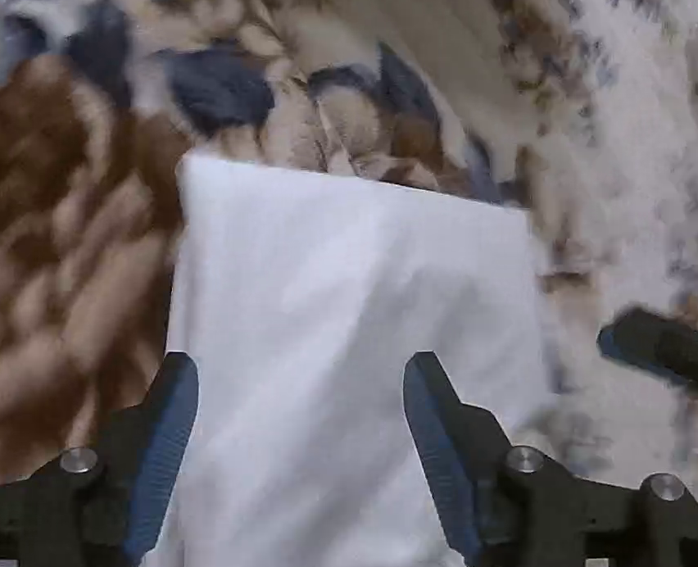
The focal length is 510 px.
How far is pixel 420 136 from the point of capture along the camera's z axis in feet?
0.84

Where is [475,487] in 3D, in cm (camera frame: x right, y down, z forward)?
(2.2, 3.6, 8.1)

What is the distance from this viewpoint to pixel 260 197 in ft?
0.61

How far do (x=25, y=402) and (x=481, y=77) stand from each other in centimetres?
29.5

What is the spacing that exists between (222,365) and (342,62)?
0.15m

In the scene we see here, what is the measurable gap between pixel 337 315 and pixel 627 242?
0.971 feet

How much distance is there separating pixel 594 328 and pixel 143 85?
0.32 meters

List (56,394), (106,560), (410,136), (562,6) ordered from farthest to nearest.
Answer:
(562,6)
(410,136)
(56,394)
(106,560)

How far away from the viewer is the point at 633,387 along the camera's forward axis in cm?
35.8

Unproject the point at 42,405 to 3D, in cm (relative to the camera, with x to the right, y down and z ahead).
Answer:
(-10.2, 4.4, 14.4)

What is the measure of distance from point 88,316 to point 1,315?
1.24 inches

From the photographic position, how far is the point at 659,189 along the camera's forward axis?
1.358 ft

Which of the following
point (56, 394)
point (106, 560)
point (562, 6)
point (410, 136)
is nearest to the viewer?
point (106, 560)

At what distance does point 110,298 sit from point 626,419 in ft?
1.22

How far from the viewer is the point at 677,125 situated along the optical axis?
46.7cm

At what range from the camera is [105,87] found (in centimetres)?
17.0

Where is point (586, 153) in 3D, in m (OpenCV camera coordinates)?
(0.183, -0.093, 0.344)

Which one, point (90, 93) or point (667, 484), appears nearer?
point (667, 484)

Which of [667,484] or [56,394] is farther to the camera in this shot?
[56,394]

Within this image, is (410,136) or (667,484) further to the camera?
(410,136)

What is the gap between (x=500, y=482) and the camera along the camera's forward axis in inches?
3.19

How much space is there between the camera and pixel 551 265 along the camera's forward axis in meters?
0.31

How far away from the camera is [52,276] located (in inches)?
5.90
